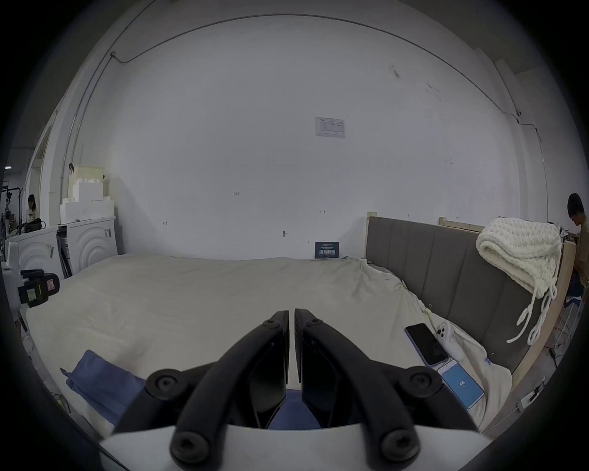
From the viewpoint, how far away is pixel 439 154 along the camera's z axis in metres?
1.144

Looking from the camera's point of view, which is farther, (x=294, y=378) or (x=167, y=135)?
(x=167, y=135)

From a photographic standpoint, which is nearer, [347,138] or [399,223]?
[399,223]

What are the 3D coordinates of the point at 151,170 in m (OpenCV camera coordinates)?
(-1.222, -0.560, 1.082)

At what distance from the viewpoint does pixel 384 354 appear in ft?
1.108

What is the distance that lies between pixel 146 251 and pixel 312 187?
4.997 ft

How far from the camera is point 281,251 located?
1.234 meters

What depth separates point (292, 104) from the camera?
106.3cm

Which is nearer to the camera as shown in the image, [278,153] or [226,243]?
[278,153]

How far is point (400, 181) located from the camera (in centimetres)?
118.4

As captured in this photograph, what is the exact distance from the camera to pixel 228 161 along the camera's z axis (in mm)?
1119

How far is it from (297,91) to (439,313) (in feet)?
5.175

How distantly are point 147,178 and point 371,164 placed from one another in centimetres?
184.9

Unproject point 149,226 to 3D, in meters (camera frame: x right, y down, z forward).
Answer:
(-1.254, -0.084, 1.157)

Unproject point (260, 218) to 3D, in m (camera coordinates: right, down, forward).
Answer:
(-0.240, -0.121, 1.194)

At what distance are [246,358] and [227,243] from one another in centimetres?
124.4

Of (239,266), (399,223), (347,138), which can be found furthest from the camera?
(347,138)

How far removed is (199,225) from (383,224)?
1.245 meters

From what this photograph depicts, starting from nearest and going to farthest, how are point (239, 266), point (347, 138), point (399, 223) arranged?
point (399, 223) → point (239, 266) → point (347, 138)

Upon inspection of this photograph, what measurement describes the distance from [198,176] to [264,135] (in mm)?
574

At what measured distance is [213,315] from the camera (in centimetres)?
50.6

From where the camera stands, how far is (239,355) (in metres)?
0.057

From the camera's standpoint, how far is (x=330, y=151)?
44.91 inches
